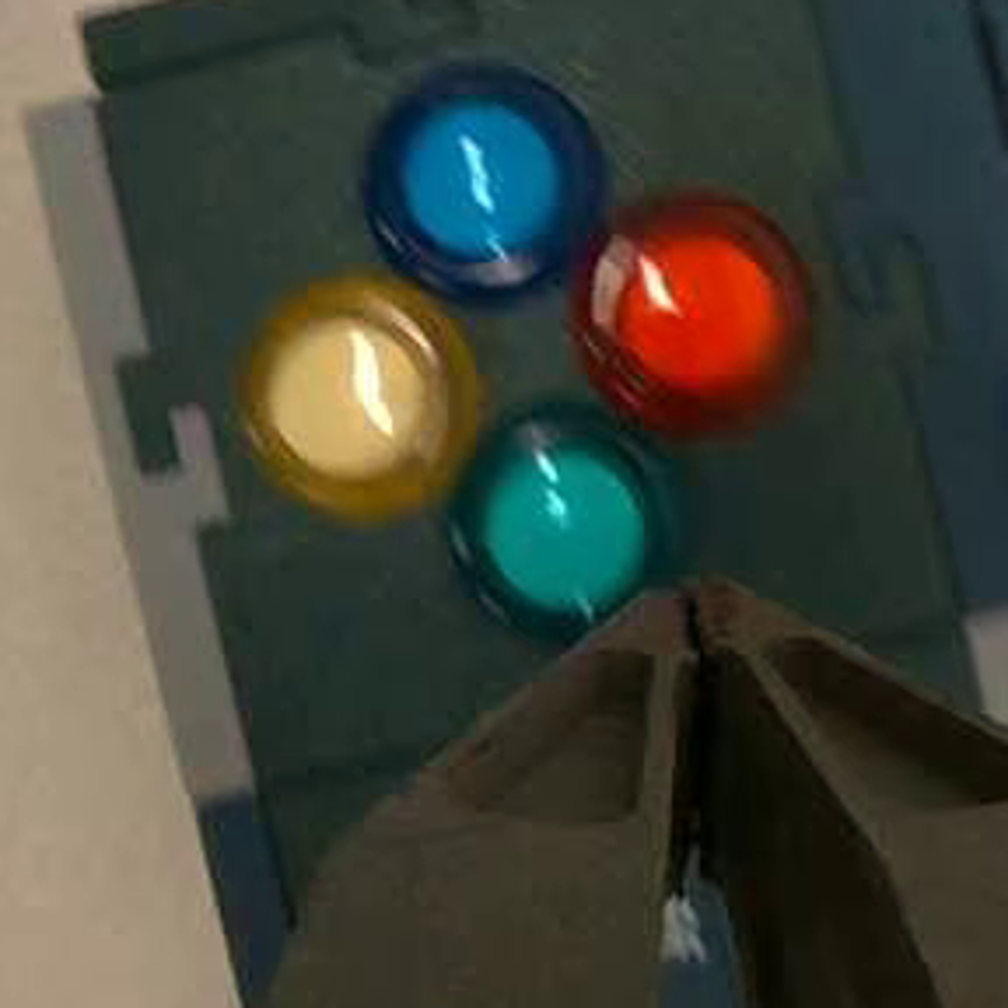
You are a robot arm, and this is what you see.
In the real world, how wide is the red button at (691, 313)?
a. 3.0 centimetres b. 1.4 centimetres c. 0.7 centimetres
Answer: a. 3.0 centimetres
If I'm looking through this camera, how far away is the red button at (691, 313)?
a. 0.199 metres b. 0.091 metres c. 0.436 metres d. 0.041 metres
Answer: a. 0.199 metres
